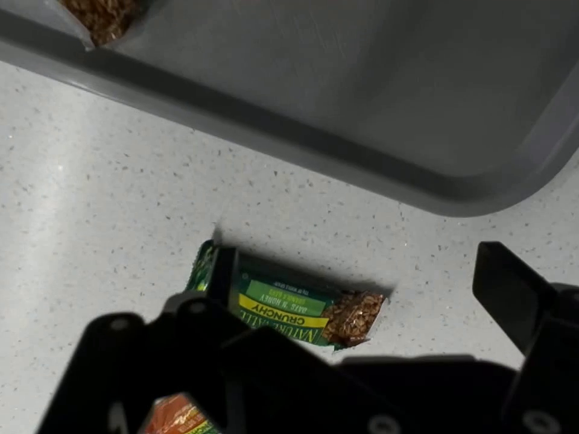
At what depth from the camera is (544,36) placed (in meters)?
0.233

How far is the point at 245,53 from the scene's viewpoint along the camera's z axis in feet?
0.752

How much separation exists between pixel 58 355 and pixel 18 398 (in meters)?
0.063

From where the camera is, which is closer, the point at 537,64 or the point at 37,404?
the point at 537,64

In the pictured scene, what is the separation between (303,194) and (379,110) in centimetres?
6.7

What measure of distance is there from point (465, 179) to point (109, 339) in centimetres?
23.2

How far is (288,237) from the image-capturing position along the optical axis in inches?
11.36

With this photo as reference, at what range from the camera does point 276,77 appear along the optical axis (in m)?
0.236

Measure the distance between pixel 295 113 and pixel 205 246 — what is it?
0.099 metres

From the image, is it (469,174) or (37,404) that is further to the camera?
(37,404)

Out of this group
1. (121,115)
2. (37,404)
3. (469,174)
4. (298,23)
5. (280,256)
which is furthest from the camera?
(37,404)

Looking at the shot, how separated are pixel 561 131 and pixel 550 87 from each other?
0.97 inches

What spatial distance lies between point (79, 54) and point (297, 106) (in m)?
0.115

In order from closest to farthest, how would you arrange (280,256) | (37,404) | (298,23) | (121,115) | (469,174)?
1. (298,23)
2. (121,115)
3. (469,174)
4. (280,256)
5. (37,404)

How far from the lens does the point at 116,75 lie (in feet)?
0.719

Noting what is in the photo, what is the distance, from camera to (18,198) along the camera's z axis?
0.265 metres

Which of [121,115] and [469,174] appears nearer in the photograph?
[121,115]

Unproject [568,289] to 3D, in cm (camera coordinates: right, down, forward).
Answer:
(7.4, 1.9, 12.0)

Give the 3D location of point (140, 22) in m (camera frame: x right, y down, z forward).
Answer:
(-0.075, -0.099, 0.219)

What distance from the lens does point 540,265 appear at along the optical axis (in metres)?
0.309

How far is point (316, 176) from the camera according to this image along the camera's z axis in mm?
269

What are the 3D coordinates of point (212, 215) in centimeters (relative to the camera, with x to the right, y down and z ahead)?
(-4.9, -0.1, 27.8)

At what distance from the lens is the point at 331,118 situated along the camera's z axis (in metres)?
0.248
